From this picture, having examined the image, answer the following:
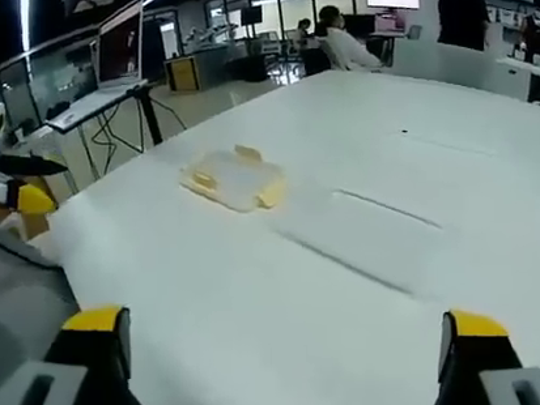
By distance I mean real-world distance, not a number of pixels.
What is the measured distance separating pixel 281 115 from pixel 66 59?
575.4cm

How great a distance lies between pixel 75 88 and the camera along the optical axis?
4128 mm

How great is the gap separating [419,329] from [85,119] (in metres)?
0.734

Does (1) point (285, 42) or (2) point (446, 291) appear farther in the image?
(1) point (285, 42)

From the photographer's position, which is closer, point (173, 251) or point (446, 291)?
point (446, 291)

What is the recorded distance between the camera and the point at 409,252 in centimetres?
26.3

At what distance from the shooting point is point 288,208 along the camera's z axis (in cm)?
36.0

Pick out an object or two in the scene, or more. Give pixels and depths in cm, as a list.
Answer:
- container [234, 179]: 41.8 cm

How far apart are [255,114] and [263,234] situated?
46.2cm

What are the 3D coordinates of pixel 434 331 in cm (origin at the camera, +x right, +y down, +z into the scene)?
(13.8, 11.4, 18.7)

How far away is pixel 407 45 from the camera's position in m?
0.872

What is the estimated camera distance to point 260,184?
0.398 m

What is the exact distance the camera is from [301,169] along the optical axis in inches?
17.13

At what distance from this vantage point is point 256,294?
257 mm

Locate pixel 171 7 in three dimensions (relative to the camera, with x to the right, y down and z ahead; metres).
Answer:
(-2.209, -4.174, 4.605)

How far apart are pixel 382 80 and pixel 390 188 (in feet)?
2.377

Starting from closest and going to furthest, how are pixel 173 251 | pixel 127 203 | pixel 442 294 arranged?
1. pixel 442 294
2. pixel 173 251
3. pixel 127 203

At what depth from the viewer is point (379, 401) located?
0.153m
